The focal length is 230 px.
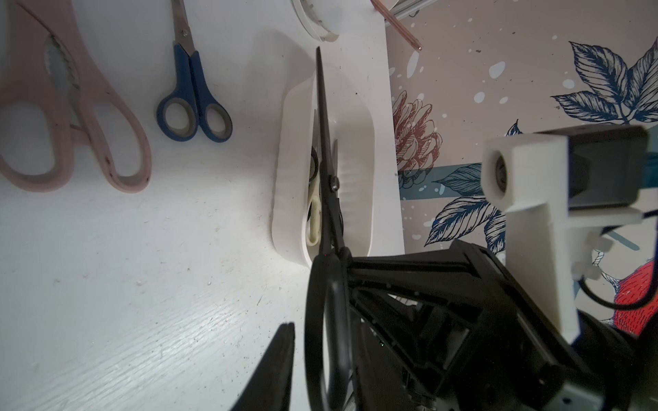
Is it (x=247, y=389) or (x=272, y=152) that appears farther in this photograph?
(x=272, y=152)

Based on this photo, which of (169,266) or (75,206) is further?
(169,266)

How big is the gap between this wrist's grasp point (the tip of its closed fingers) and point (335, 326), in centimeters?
0.9

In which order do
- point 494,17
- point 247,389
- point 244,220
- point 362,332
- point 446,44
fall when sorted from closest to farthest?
point 247,389 → point 362,332 → point 244,220 → point 494,17 → point 446,44

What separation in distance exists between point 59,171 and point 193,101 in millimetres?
104

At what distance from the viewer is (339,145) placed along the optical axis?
0.397 m

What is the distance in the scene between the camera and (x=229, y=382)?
0.772 feet

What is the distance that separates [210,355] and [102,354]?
0.084 meters

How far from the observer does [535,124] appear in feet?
1.724

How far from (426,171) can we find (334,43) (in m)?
0.433

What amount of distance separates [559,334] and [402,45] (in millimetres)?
744

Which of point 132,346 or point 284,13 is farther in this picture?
point 284,13

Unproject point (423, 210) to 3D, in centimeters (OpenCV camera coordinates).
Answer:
(30.1, 2.9, 70.8)

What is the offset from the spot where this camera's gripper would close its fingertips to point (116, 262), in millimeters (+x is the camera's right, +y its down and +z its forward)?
(-153, -8, 74)

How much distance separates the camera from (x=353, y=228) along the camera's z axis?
36.5cm

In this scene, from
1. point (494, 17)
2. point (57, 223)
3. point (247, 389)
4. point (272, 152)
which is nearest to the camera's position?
point (247, 389)

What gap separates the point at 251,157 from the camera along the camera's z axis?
266mm

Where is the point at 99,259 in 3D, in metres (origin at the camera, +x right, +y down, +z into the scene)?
(-0.159, 0.039, 0.162)

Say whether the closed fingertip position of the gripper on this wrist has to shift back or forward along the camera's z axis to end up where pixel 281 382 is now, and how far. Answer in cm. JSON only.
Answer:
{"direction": "back", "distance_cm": 2.8}

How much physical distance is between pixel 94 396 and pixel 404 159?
2.390ft

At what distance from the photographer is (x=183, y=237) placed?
0.206 metres

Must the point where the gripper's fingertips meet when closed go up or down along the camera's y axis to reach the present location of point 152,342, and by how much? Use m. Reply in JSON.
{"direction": "down", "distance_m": 0.056}

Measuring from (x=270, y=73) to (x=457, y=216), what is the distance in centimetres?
60.7

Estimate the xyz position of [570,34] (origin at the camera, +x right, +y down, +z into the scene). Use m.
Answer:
(0.505, -0.319, 0.473)

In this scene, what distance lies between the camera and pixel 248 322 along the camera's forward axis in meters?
0.256

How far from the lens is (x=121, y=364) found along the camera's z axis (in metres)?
0.170

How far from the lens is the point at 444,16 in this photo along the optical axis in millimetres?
592
